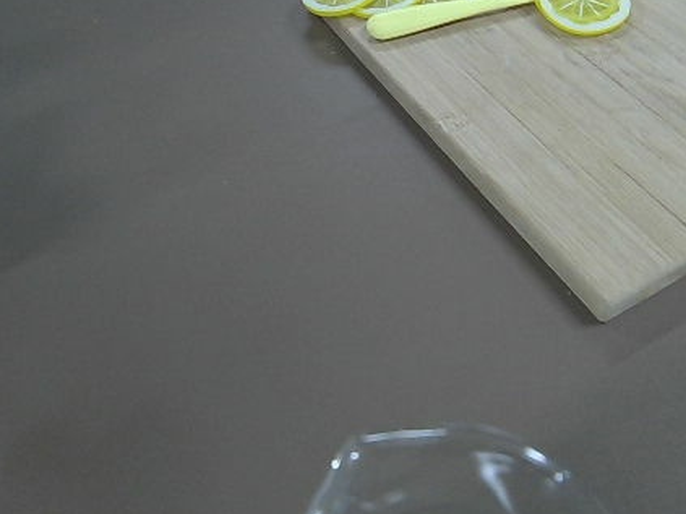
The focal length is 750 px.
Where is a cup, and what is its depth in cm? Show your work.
Position in the image: (453, 500)
Opposite edges: (313, 499), (595, 499)
Apparent size = 595 - 313 = 282 px
Real size ≈ 11.6 cm
Depth = focal length · real size / apparent size = 750 · 11.6 / 282 = 30.9 cm
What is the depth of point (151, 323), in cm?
38.1
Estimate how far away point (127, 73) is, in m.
0.522
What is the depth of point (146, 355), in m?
0.368
